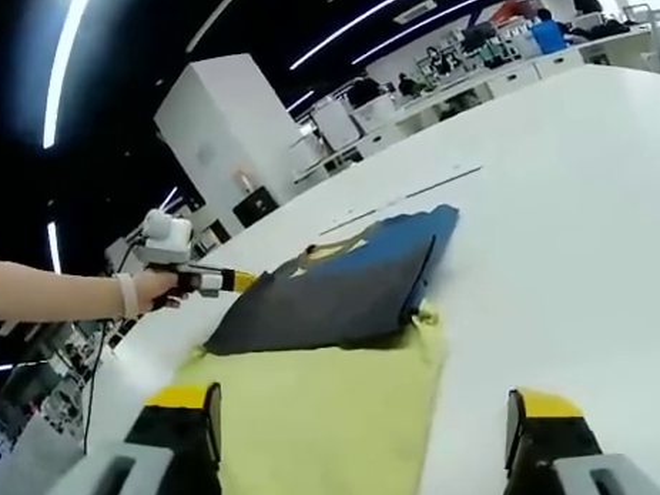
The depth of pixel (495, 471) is 80 mm.
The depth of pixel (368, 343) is 199 mm.
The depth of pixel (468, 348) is 144 mm.
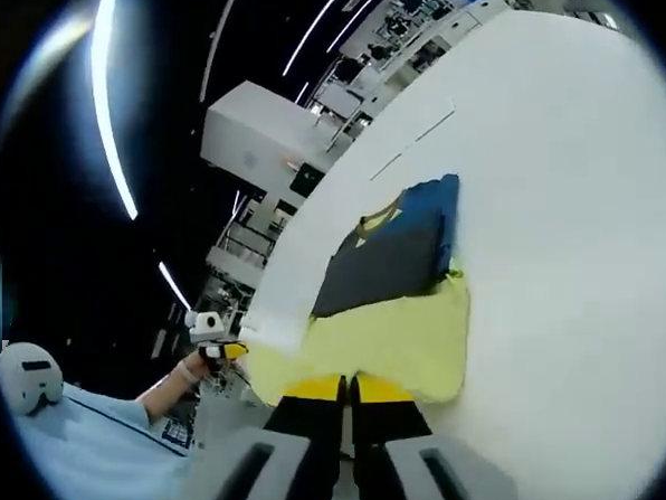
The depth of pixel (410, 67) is 3263 mm.
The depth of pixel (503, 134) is 221 mm.
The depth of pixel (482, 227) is 205 mm.
